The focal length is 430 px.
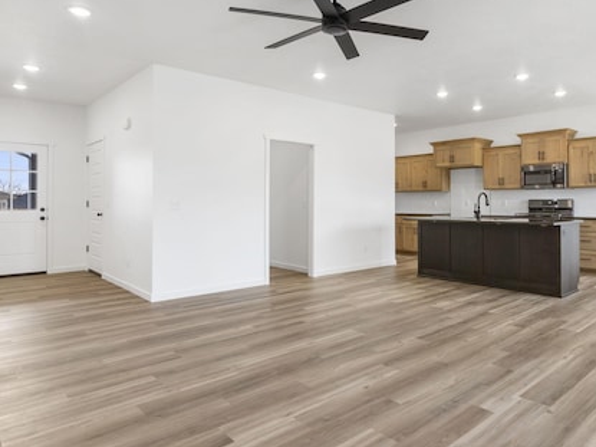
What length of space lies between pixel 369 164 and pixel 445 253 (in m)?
2.22

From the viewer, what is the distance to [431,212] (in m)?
9.69

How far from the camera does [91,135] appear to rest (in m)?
7.74

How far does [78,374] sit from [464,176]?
25.9 feet

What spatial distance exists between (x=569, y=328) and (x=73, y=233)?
7638mm

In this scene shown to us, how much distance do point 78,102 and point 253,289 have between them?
4508 mm

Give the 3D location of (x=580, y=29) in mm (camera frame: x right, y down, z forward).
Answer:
(2709, -1858, 3739)

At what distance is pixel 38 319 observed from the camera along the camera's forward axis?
4.81 meters

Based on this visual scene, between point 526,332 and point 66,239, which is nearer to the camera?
point 526,332

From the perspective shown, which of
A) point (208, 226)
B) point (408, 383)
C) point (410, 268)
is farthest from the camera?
point (410, 268)

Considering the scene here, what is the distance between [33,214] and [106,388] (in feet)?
19.1

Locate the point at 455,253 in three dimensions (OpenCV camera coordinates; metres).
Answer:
(2.36, 0.45, 6.19)

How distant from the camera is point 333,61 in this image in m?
4.96

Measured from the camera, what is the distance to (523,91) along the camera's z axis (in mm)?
5976

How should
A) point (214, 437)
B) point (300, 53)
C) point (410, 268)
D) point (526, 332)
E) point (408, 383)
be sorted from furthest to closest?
1. point (410, 268)
2. point (300, 53)
3. point (526, 332)
4. point (408, 383)
5. point (214, 437)

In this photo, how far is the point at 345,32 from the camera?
11.0 ft

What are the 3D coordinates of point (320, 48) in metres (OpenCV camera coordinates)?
(0.26, -1.87, 4.55)

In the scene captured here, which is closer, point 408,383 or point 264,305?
point 408,383

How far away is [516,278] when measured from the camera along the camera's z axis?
17.7ft

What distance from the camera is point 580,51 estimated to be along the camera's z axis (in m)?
4.28

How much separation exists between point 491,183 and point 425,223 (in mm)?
2415

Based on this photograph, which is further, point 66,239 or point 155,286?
point 66,239

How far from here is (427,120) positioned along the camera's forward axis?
8.37 m
